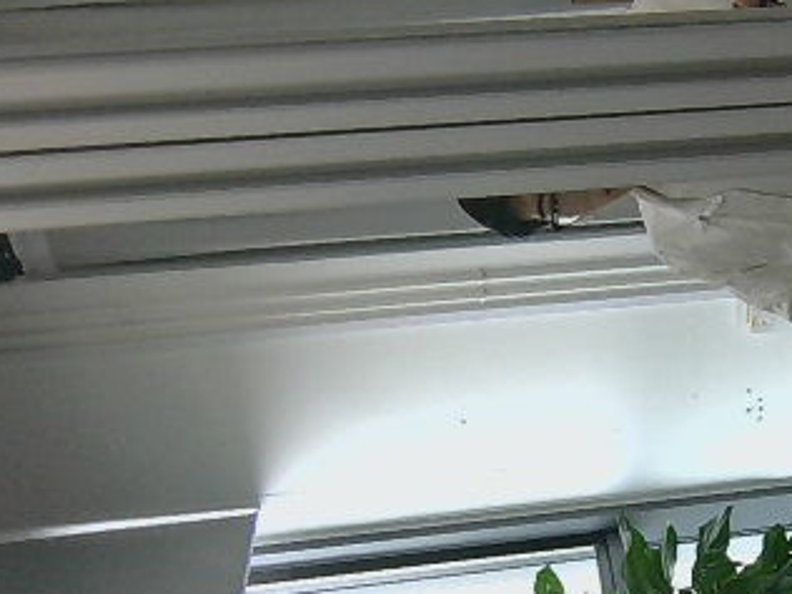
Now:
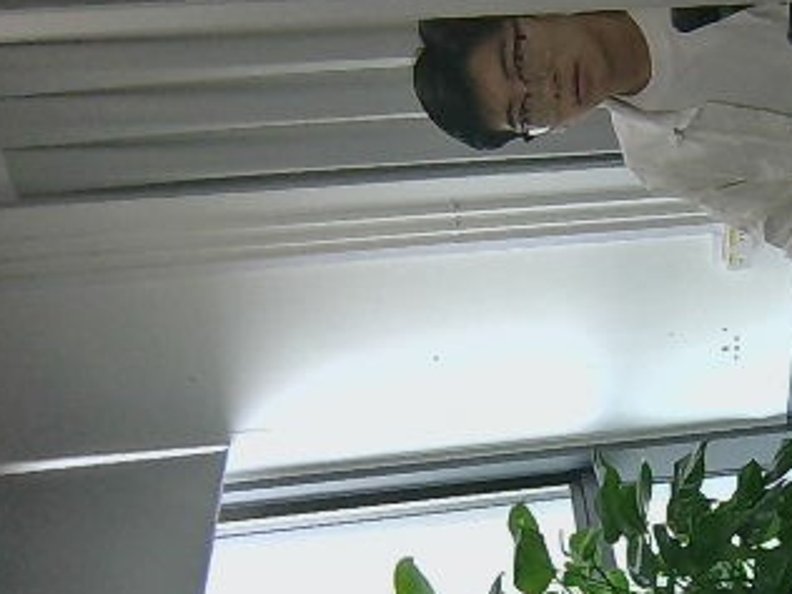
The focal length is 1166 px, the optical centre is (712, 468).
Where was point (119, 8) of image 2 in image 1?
[189, 198]
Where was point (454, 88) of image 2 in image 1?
hidden
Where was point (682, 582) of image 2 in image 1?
out of view
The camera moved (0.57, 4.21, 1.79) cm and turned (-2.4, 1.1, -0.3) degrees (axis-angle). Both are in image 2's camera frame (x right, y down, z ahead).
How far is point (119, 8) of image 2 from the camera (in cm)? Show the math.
Match in image 1: (189, 198)
Lens distortion: small
With the camera's turn undone = (189, 198) rotated by (2.4, -1.1, 0.3) degrees = (158, 140)
Parallax in y = 140 - 8 = 132 px
Pixels from centre = 140 - 468 = -328 px
Depth = (focal length * move down - pixels from centre * move ahead) / parallax = (1166 * 4.21 - (-328) * 1.79) / 132 = (4908.86 - (-587.12)) / 132 = 5495.98 / 132 = 41.6 cm
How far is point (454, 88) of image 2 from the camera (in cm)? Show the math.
Match in image 1: hidden, so can't triangulate
Depth ≈ 147.8 cm
